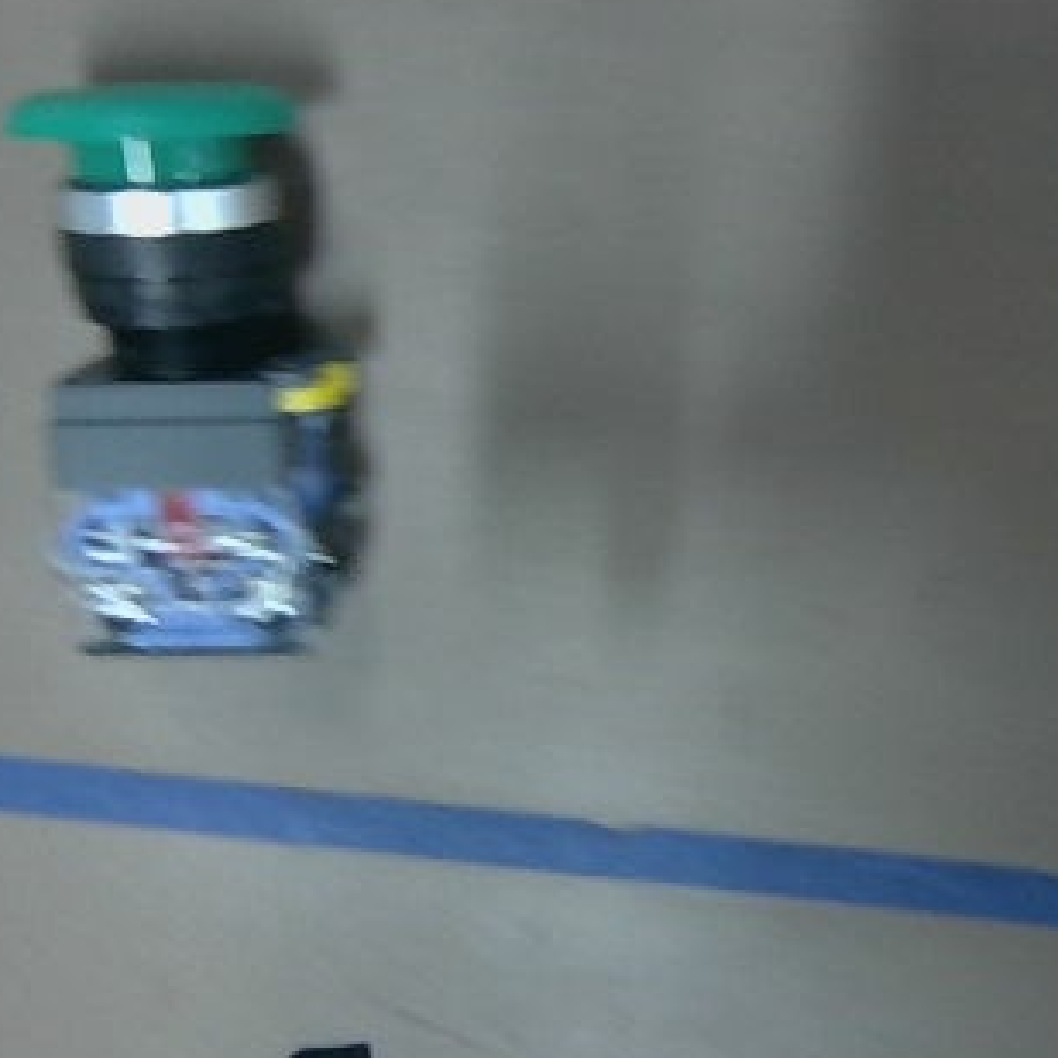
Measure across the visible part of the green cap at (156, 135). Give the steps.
Real span ≈ 3.3 cm
Edges: (12, 135), (269, 135)
Span in the image = 269 − 12 = 257 px
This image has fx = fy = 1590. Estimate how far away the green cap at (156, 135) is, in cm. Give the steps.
Depth = focal length × real span / span in the image = 1590 × 3.3 / 257 = 20.4 cm
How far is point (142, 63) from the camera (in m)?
0.224
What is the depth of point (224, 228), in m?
0.216
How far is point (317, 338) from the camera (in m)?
0.230
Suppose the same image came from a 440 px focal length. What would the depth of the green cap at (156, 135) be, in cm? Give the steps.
Depth = focal length × real span / span in the image = 440 × 3.3 / 257 = 5.6 cm
